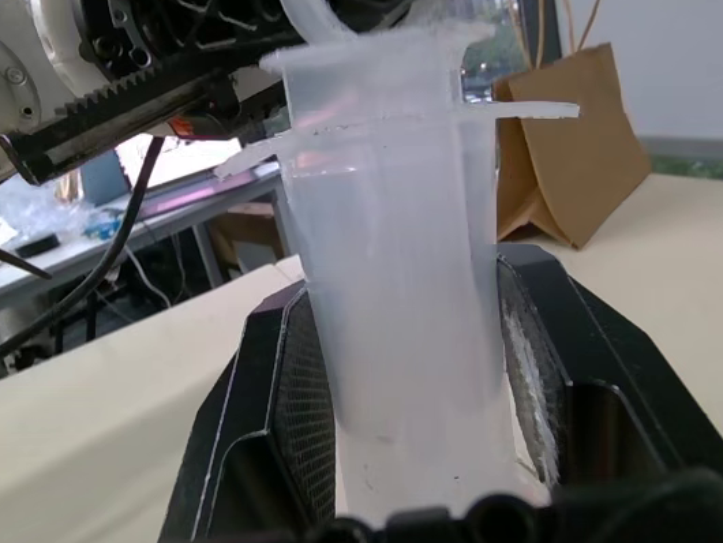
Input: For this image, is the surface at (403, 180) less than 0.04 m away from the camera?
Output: no
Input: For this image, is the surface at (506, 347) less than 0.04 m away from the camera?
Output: no
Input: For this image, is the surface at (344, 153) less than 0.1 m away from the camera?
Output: yes
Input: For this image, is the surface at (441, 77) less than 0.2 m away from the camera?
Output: yes
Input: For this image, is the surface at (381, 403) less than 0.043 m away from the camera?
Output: no
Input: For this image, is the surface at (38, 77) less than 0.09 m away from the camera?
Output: no
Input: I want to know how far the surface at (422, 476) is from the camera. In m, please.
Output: 0.097 m
